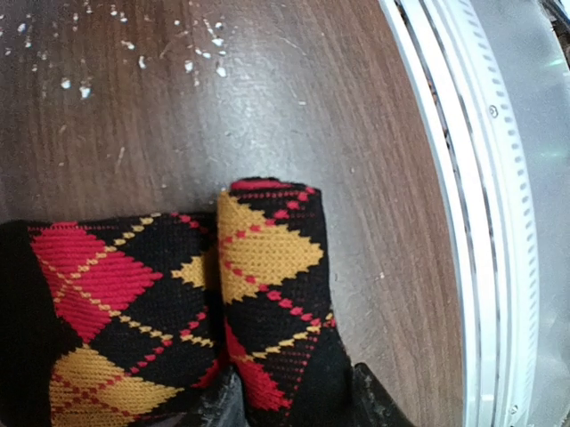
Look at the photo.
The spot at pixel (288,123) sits 11.6 centimeters from the camera.
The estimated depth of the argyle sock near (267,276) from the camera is 7.3 centimeters.
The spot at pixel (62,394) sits 6.5 centimeters from the camera.
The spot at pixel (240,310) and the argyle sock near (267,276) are 1.2 centimeters apart.
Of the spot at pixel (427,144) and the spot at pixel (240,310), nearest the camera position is the spot at pixel (240,310).
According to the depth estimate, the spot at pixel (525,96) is 21.7 centimeters from the camera.
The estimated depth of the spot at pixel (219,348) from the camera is 8.7 centimeters.
